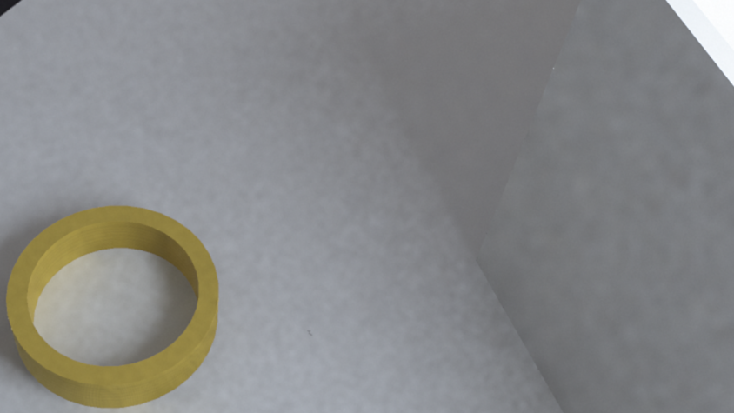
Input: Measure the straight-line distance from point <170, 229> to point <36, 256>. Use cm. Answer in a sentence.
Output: The 3D distance between point <170, 229> and point <36, 256> comes to 6.2 centimetres.
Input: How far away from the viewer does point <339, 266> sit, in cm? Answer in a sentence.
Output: Relative to the camera, point <339, 266> sits at a depth of 54.4 centimetres.
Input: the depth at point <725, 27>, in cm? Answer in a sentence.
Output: The estimated depth of point <725, 27> from the camera is 45.1 centimetres.
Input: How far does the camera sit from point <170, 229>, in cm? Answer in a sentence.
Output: Point <170, 229> has a depth from the camera of 51.5 centimetres.
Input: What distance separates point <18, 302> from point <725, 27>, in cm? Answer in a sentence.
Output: The vector from point <18, 302> to point <725, 27> has a length of 32.8 centimetres.
